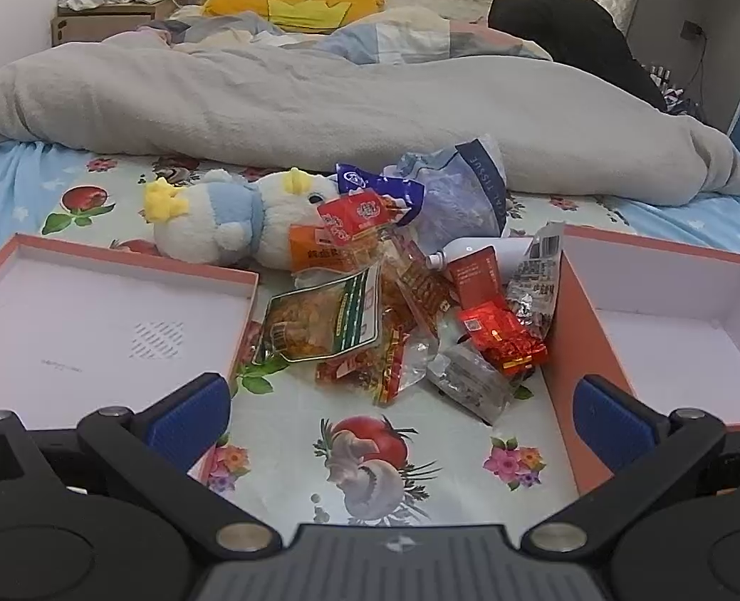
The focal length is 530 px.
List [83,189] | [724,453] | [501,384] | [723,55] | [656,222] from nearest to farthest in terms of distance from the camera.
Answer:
[724,453] → [501,384] → [83,189] → [656,222] → [723,55]

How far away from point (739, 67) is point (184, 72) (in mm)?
2111

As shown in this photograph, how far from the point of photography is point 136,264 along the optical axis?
1.802ft

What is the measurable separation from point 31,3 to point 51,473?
6.251ft

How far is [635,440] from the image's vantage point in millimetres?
102

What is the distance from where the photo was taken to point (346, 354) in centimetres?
46.6

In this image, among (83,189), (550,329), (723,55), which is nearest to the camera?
(550,329)

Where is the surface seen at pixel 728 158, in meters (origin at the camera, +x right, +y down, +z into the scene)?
(0.819, -0.311, 0.985)

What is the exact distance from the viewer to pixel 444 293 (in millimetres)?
624

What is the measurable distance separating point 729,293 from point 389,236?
1.601ft

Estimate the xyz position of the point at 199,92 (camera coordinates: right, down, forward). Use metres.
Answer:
(-0.274, -0.324, 0.768)

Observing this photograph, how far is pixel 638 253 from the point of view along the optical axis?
23.39 inches

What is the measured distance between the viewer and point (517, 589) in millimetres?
52

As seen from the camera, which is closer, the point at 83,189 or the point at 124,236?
the point at 124,236

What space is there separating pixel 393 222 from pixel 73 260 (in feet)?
1.24

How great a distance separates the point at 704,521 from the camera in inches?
2.23

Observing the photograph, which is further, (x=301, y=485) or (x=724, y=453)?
(x=301, y=485)

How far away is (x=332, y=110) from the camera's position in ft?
2.73

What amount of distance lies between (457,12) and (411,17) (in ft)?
2.90

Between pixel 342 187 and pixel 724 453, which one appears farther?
pixel 342 187

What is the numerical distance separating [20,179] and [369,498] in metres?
0.66

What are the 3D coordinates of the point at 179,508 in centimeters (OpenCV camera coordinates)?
(-2.7, 3.0, 6.8)

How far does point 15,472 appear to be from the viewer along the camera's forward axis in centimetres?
8.0
